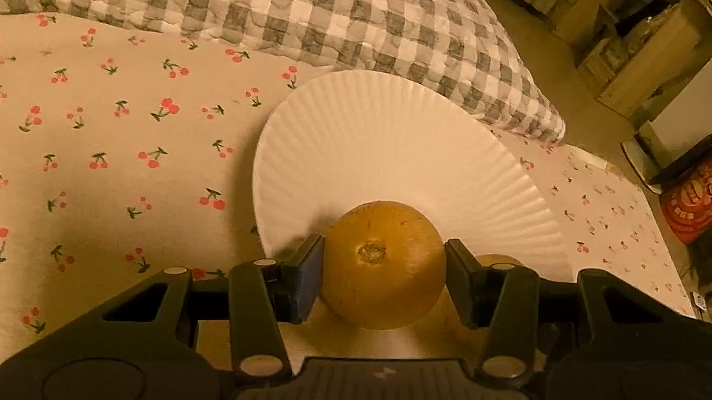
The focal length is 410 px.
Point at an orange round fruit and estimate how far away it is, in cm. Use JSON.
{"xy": [385, 253], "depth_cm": 14.1}
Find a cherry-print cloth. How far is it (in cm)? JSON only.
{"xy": [106, 146], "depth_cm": 19.1}
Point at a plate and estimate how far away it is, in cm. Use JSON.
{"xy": [351, 139], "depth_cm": 24.4}
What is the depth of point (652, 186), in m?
1.40
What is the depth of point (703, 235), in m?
1.25
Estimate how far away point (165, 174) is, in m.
0.20
